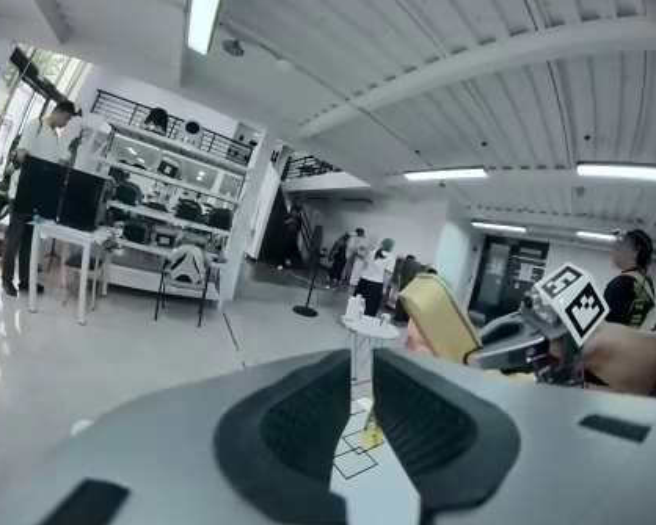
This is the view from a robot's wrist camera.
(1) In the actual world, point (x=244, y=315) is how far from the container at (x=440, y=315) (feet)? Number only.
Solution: 9.9
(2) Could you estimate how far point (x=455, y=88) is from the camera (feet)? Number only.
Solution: 5.2
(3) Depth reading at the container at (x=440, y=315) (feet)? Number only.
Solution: 0.9
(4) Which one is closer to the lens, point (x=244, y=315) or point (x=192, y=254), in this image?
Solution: point (x=192, y=254)
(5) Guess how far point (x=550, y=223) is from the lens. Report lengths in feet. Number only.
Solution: 10.7
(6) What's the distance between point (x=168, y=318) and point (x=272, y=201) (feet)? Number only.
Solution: 11.4
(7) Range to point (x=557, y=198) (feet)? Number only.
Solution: 8.7
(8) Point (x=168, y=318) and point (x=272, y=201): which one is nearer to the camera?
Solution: point (x=168, y=318)
